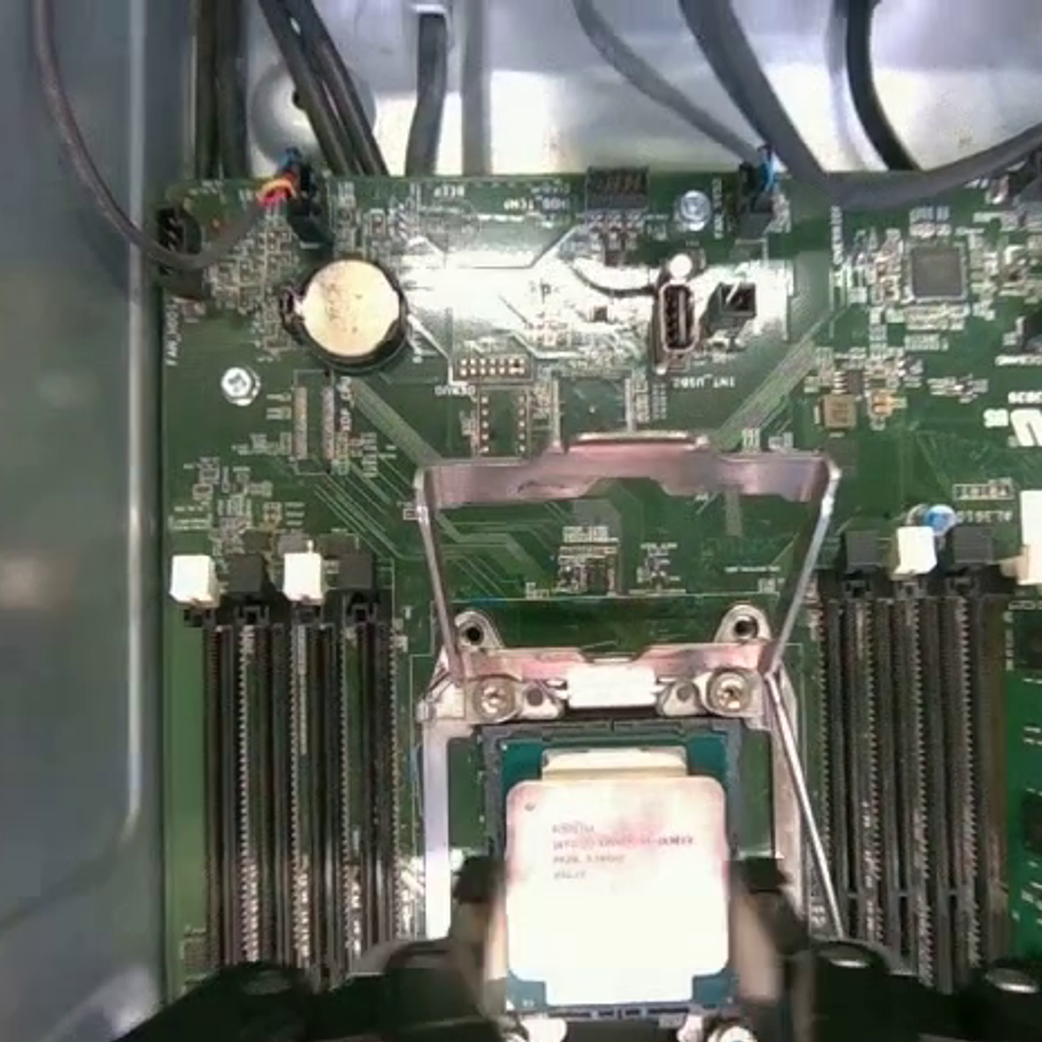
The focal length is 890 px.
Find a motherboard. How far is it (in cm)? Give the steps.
Location: (843, 543)
Endpoints: (719, 1007), (741, 171)
Apparent span = √((741 − 719)² + (1007 − 171)²) = 836 px
Actual span ≈ 16.4 cm
Depth = focal length × actual span / apparent span = 890 × 16.4 / 836 = 17.5 cm
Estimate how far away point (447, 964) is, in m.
0.109
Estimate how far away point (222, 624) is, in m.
0.173
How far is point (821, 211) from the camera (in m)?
0.188
